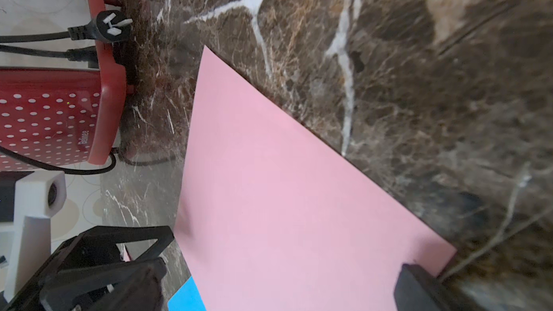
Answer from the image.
Input: How far must the fingertips go to be at the pink paper seen at (297, 241) in mm? A rough figure will do.
Output: 46 millimetres
